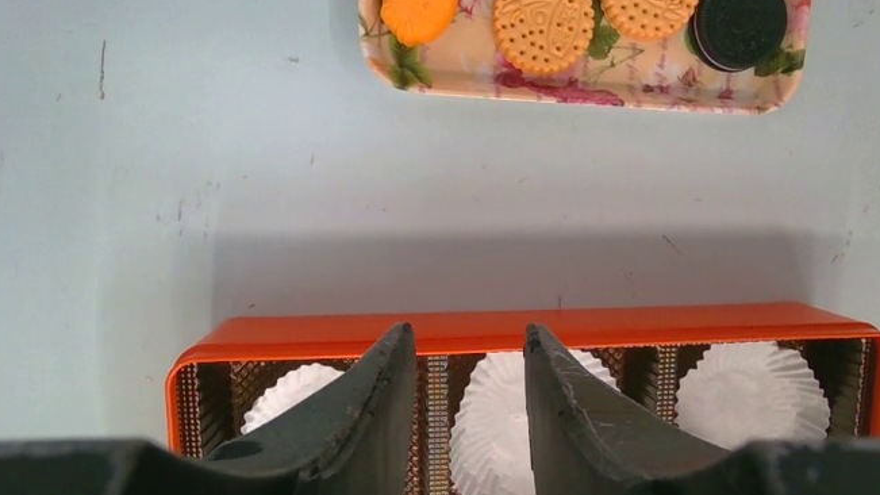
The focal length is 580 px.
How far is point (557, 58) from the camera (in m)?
0.268
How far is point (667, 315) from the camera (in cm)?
28.4
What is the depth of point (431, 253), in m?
0.288
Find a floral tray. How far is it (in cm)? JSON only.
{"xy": [633, 73], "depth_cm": 28.4}
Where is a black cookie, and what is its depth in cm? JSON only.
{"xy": [740, 12], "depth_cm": 27.4}
